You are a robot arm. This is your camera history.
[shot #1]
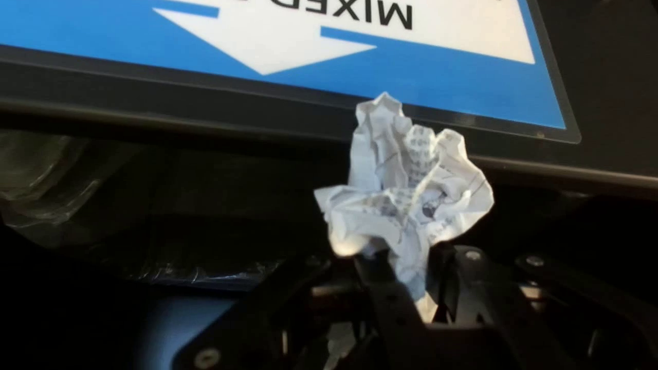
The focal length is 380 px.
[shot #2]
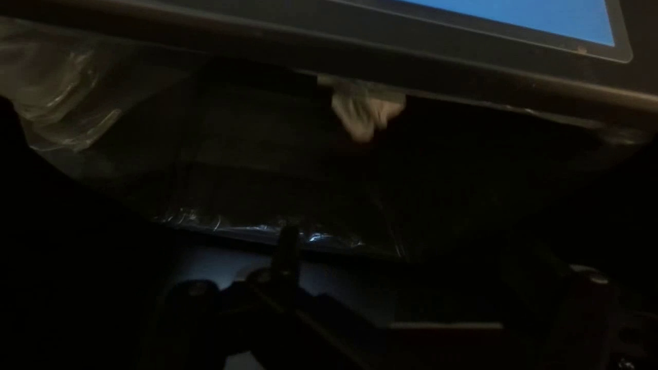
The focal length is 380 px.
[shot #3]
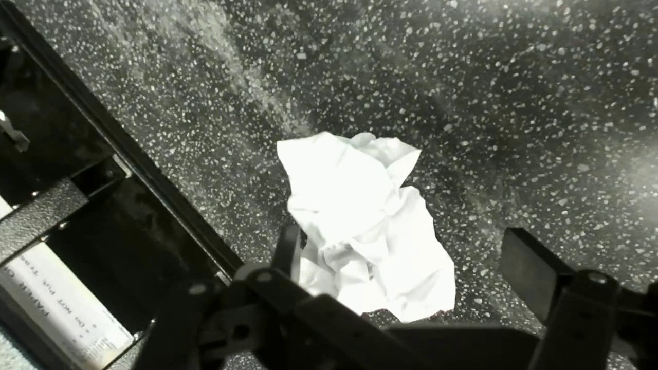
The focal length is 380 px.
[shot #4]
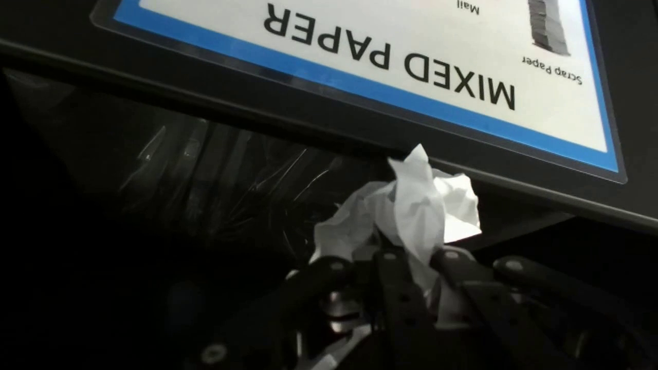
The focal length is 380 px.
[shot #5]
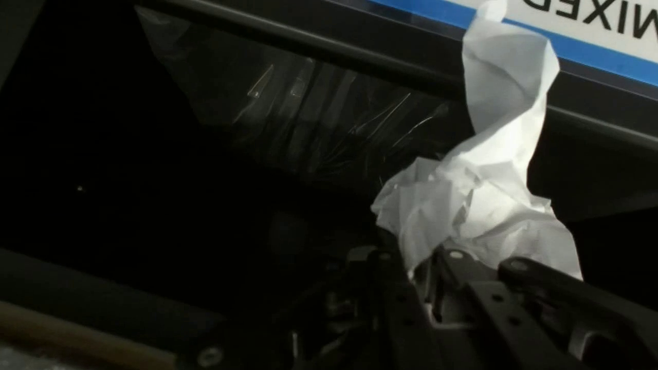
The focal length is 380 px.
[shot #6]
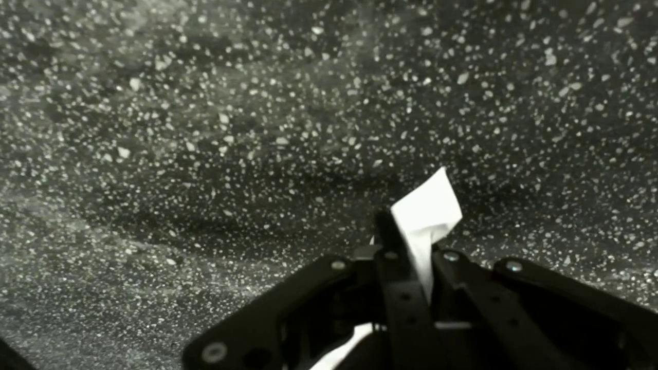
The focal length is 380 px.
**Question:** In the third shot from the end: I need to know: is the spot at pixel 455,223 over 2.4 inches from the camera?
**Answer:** yes

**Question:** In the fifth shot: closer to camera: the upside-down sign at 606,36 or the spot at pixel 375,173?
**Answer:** the upside-down sign at 606,36

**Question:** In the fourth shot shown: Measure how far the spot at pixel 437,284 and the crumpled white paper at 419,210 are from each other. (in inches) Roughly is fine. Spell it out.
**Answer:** one inch

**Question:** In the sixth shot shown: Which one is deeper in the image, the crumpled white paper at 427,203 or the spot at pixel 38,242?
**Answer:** the spot at pixel 38,242

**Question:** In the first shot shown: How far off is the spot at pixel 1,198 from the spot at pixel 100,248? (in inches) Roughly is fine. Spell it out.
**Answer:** five inches

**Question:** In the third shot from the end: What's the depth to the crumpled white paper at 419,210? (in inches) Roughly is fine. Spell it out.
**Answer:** six inches

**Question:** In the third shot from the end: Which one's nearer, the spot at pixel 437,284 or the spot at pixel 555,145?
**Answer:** the spot at pixel 437,284

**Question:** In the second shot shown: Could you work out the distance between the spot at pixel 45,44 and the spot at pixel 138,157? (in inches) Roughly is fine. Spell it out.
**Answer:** seven inches

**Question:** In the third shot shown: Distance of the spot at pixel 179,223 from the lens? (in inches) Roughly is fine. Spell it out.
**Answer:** ten inches

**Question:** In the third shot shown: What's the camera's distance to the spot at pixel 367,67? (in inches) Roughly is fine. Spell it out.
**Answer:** eight inches

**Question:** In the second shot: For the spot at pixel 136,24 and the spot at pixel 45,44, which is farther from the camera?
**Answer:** the spot at pixel 45,44

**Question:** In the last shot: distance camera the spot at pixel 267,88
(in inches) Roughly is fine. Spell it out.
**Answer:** five inches

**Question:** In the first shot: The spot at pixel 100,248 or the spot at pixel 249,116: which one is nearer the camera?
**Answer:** the spot at pixel 249,116

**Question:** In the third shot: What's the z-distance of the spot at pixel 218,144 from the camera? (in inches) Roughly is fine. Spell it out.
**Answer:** ten inches

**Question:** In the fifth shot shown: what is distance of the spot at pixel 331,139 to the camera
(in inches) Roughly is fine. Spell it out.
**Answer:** twenty-one inches

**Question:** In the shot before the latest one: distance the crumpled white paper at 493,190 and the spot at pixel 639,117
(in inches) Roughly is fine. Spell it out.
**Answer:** three inches

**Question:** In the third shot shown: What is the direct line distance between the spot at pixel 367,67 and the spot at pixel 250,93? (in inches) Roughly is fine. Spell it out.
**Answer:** three inches

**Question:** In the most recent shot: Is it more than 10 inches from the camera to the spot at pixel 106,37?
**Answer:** no

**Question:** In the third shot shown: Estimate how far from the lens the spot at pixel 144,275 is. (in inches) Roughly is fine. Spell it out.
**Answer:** twelve inches

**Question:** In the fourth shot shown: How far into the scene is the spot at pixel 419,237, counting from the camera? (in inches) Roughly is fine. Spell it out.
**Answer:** six inches

